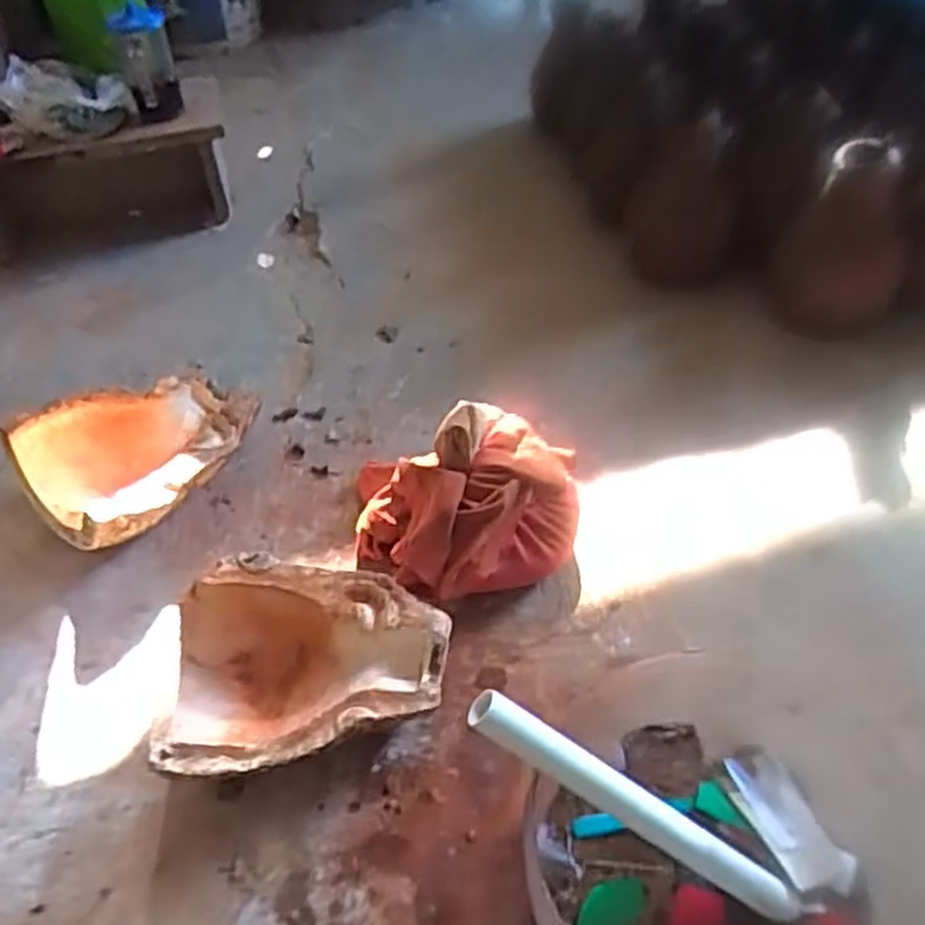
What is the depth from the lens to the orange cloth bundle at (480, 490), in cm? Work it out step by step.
Edge pixels: (361, 503), (579, 503)
True span parallel to the image plane ≈ 20.6 cm
Span in the image = 579 − 361 = 218 px
Focal length ≈ 840 px
Distance = focal length × true span ÷ span in the image = 840 × 20.6 ÷ 218 = 79.4 cm
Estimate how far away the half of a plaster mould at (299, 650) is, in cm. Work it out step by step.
Edge pixels: (179, 663), (446, 663)
True span parallel to the image plane ≈ 22.2 cm
Span in the image = 446 − 179 = 267 px
Distance = focal length × true span ÷ span in the image = 840 × 22.2 ÷ 267 = 69.8 cm
